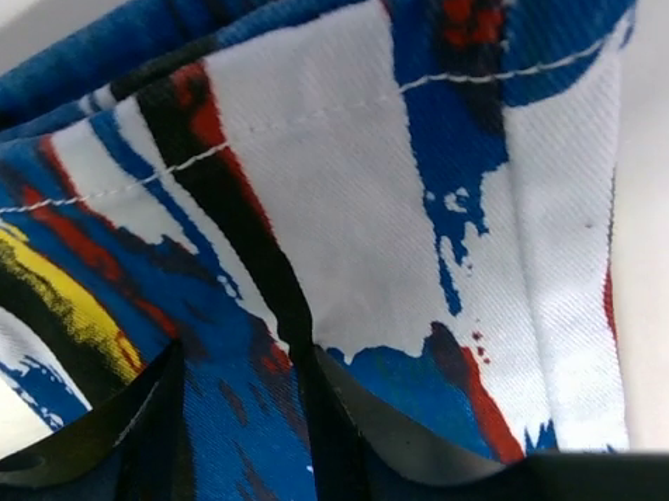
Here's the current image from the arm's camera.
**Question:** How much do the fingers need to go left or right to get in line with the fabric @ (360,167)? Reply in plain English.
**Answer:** It's 1.0in right.

